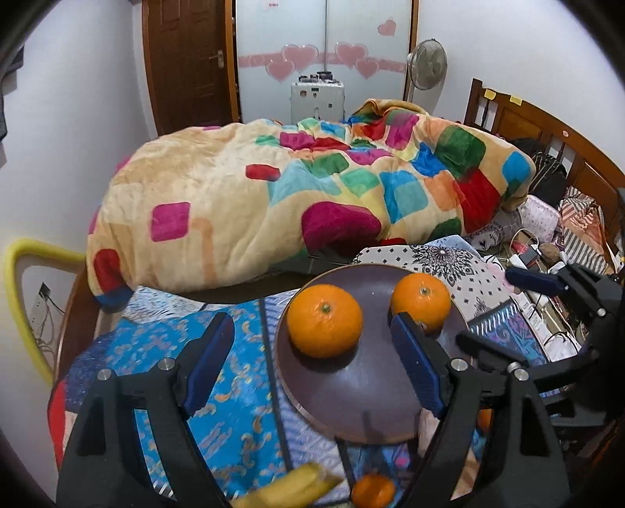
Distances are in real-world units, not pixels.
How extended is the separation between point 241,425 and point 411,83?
82.25 inches

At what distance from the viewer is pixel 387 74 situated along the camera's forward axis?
1.56 metres

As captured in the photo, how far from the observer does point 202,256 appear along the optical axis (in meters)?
0.40

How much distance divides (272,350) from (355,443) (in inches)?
4.76

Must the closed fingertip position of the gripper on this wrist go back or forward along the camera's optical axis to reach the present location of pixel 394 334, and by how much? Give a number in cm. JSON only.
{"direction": "back", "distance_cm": 2.2}

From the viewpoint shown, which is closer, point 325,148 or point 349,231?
point 349,231

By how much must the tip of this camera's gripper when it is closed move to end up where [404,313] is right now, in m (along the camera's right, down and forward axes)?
(0.045, -0.005, -0.022)

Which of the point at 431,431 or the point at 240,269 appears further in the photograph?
the point at 240,269

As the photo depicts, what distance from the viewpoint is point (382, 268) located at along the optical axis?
0.901ft

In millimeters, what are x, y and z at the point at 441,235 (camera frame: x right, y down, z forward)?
(295, -38, 493)

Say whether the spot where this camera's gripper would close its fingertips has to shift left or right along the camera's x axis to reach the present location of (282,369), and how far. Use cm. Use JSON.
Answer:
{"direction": "left", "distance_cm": 2.7}

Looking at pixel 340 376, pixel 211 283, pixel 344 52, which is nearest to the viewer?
pixel 340 376

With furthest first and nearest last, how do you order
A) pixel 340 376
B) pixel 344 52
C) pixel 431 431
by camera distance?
1. pixel 344 52
2. pixel 340 376
3. pixel 431 431

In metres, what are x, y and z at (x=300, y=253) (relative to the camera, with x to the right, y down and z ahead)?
(-0.022, 0.003, 0.414)

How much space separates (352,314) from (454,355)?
0.12 metres

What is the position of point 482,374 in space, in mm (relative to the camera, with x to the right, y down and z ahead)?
(63, 45, 64)

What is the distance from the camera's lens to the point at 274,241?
398 millimetres

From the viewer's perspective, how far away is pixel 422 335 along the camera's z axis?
89 millimetres

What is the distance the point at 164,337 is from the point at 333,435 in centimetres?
20.5

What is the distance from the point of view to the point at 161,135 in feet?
6.43

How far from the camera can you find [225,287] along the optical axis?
42.3 cm

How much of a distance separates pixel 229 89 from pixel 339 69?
2.853ft

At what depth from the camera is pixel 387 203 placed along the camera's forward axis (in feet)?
1.62

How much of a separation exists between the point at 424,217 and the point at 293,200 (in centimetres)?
28.5

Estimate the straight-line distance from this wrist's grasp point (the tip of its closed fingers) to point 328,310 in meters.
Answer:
0.06

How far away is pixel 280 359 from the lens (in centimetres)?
19.8
